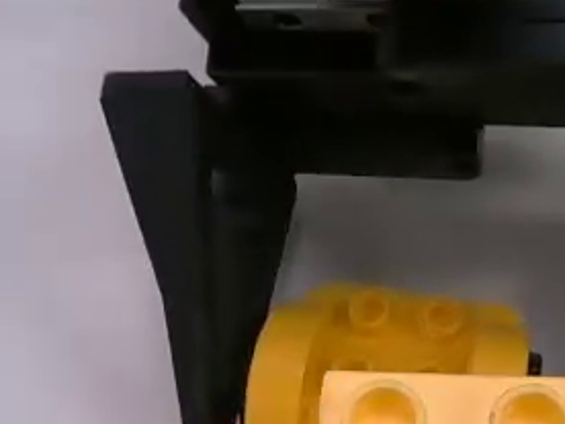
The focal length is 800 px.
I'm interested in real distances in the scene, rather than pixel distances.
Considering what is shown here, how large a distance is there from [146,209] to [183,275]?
0.015 meters

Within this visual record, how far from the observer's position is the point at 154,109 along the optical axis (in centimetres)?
16.3

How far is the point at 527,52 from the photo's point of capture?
140 millimetres

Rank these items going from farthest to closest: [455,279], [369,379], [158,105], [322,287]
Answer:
[455,279]
[322,287]
[158,105]
[369,379]

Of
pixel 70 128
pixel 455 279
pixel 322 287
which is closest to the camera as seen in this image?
pixel 322 287

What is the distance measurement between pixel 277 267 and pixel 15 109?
0.400 ft

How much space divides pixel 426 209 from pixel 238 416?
7.9 cm

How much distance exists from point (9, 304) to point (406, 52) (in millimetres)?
134

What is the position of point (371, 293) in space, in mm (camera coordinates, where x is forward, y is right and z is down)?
(180, 20, 19)

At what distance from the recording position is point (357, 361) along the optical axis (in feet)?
0.560

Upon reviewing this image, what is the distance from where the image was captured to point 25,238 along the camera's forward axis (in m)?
0.241

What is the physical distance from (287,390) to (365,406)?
74mm

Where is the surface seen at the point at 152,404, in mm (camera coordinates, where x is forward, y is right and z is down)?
(199, -30, 46)

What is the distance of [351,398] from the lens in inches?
3.55

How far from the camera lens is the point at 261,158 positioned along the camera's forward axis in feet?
0.625

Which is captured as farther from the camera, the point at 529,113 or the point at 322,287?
the point at 322,287

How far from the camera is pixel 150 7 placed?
11.93 inches

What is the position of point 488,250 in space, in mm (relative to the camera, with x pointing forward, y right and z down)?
(210, 55, 10)

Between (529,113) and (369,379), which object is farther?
(529,113)

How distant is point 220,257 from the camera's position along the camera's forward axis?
0.169m

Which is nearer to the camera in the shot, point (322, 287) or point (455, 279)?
point (322, 287)

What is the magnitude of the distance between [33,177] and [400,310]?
0.130 m

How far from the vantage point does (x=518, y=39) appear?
0.463 ft
